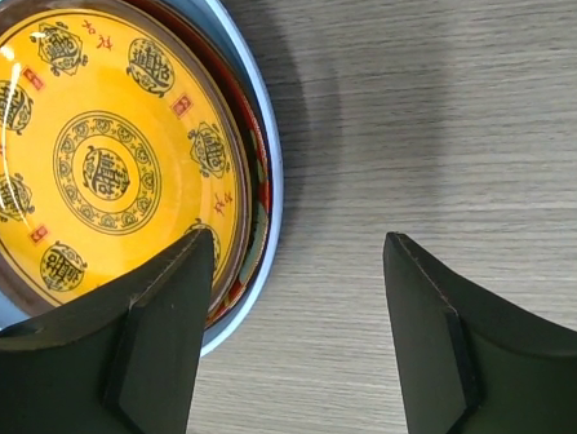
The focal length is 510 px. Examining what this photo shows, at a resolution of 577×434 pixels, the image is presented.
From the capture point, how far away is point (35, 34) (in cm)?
20.0

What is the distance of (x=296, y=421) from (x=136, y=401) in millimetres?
176

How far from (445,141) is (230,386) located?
0.16m

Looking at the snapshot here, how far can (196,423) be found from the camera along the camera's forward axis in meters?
0.27

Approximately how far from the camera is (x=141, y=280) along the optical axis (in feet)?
0.34

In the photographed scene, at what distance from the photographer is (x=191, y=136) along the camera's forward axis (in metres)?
0.20

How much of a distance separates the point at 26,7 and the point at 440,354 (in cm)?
19.7

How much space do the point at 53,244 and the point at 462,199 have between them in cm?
18.3

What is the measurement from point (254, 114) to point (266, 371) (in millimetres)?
126

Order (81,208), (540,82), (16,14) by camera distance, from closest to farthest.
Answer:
(540,82), (16,14), (81,208)

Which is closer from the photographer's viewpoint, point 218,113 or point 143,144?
point 218,113

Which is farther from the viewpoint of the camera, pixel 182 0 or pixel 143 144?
pixel 143 144

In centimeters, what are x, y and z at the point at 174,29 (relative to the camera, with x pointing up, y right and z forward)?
(6.8, -4.1, 17.9)

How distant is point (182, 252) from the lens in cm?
12.3

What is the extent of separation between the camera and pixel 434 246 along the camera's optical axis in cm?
19.8

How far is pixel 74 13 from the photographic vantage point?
0.19 metres

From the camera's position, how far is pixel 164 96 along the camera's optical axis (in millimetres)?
196

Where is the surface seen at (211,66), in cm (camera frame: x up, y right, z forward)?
(5.5, -2.8, 18.1)

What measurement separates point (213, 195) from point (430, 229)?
0.282 feet

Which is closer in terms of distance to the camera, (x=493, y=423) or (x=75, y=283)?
(x=493, y=423)

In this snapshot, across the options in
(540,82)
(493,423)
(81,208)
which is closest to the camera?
(493,423)

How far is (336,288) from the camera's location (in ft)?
0.71

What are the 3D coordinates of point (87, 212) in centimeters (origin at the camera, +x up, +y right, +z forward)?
(0.2, -8.9, 22.7)
